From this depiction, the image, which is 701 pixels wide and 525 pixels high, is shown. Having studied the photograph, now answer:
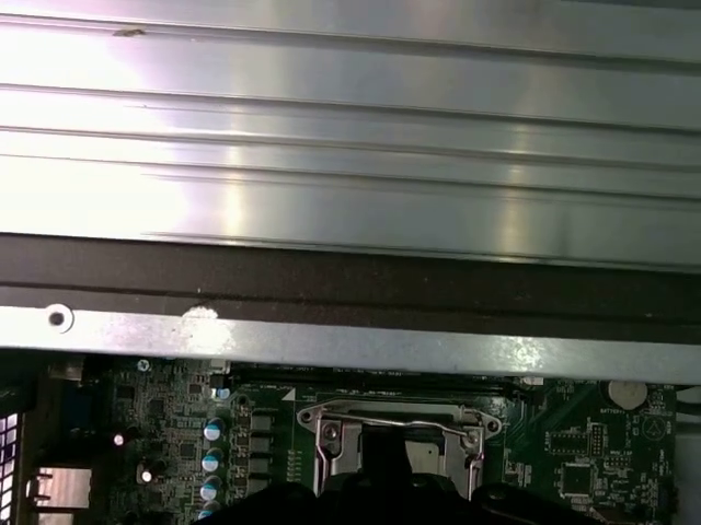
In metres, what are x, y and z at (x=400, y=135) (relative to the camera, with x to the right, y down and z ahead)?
(0.029, -0.077, 0.249)

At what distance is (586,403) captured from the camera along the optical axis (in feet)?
0.724

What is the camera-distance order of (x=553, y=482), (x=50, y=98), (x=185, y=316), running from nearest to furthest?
(x=185, y=316) → (x=553, y=482) → (x=50, y=98)

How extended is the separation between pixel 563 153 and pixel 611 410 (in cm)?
14.3

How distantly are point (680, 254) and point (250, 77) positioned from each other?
26.7cm

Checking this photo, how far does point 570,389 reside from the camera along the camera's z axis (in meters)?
0.221

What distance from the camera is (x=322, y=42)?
249mm

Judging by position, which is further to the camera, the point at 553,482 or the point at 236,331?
the point at 553,482

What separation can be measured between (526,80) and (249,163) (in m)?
0.168

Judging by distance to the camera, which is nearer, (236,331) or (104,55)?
(236,331)

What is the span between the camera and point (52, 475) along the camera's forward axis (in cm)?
18.3

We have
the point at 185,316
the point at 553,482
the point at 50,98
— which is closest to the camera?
the point at 185,316

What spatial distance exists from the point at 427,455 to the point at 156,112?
0.236 metres

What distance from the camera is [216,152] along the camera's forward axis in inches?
9.71

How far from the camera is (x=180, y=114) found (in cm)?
24.6

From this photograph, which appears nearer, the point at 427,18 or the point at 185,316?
the point at 185,316

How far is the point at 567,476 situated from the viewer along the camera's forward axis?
0.219 metres

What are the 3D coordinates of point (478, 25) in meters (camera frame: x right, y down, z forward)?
(0.075, -0.142, 0.251)

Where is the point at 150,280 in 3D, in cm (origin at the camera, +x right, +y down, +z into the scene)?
(-3.2, 0.2, 7.1)

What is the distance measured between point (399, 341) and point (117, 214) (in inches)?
8.98

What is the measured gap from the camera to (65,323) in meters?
0.069

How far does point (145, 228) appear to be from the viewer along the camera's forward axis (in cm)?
24.6

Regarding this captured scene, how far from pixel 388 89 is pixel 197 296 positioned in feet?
0.704
